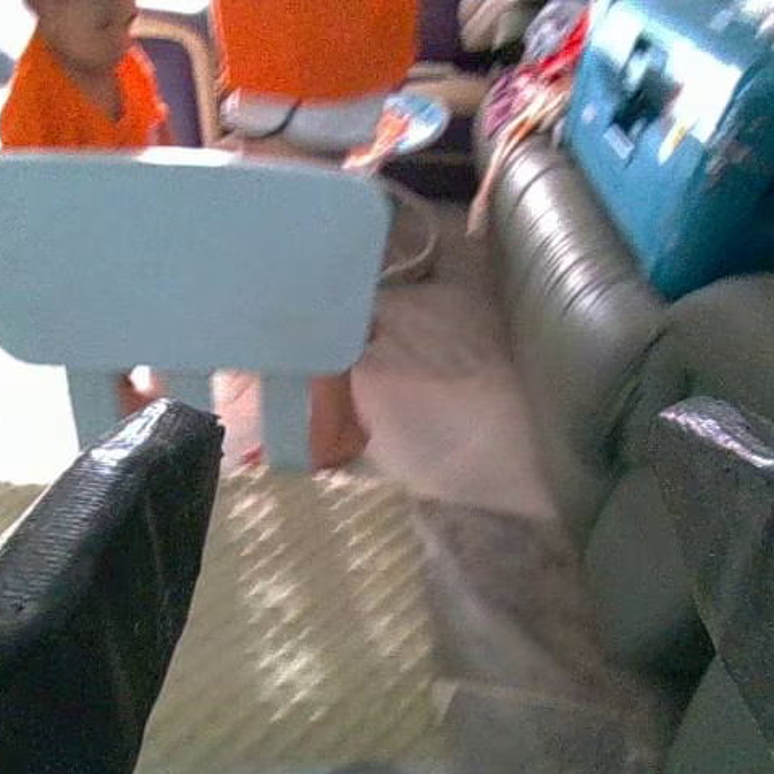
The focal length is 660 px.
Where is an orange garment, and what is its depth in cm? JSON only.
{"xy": [298, 49], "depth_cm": 86.0}
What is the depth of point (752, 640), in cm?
7.9
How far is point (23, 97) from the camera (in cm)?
86.6
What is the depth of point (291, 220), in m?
0.572
